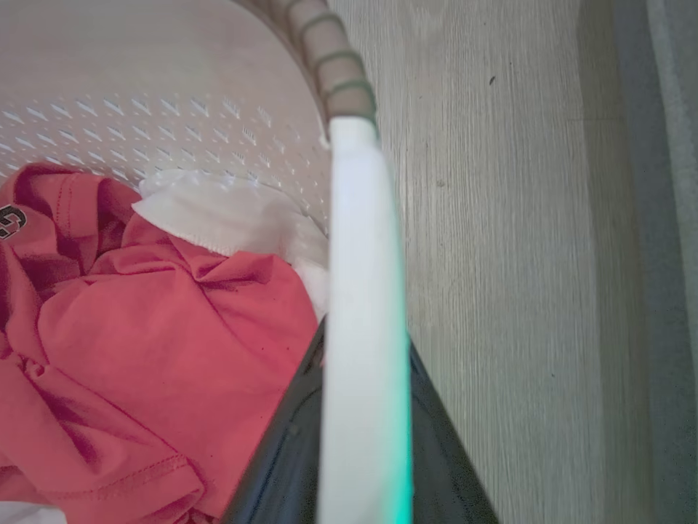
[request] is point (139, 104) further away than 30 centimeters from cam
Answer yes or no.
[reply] No
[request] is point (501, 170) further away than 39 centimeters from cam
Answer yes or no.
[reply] No
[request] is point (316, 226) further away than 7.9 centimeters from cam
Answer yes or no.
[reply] Yes
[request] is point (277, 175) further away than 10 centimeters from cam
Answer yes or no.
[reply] Yes
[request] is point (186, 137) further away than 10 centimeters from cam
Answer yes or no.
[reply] Yes
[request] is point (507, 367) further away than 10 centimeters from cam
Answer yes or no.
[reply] Yes
